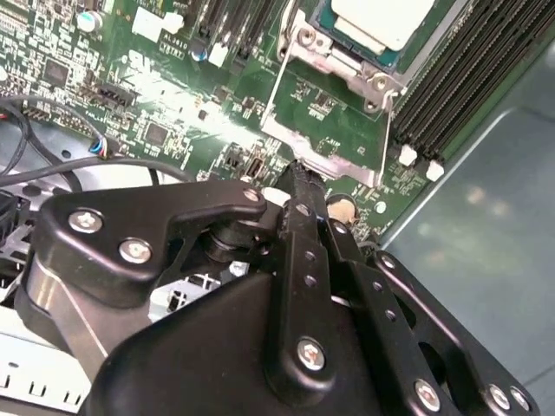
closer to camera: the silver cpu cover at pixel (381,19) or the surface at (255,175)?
The silver cpu cover at pixel (381,19).
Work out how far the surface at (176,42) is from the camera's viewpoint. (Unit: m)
0.174 m.
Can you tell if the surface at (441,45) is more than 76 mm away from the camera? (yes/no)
Yes.
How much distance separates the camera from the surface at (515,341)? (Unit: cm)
13.8 cm.
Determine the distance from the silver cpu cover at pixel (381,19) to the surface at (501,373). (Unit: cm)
15.2 cm.
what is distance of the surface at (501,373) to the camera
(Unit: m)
0.089 m.
